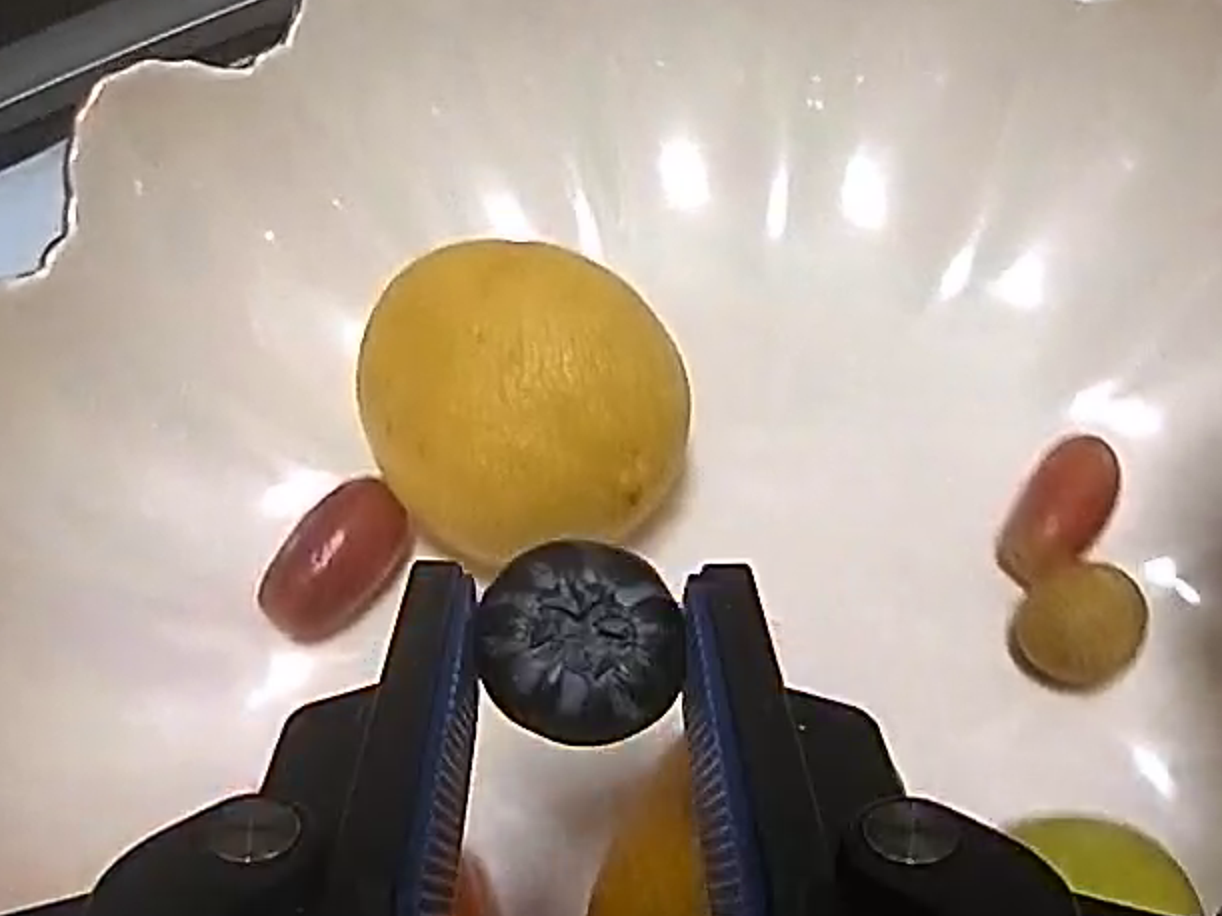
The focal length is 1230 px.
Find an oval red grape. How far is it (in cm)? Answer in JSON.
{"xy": [335, 557], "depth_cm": 21.4}
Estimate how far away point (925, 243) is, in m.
0.254
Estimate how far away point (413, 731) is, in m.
0.093
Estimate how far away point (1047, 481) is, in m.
0.213
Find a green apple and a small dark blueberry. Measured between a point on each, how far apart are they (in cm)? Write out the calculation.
Green apple: pixel (1115, 867), depth ≈ 14.3 cm
Small dark blueberry: pixel (579, 647), depth ≈ 11.5 cm
Gap in the image plane ≈ 8.6 cm
Depth gap = 14.3 - 11.5 = 2.8 cm
Distance = √(gap in the image plane² + depth gap²) = √(8.6² + 2.8²) = 9.0 cm
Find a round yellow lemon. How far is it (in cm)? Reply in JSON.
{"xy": [525, 403], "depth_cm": 19.3}
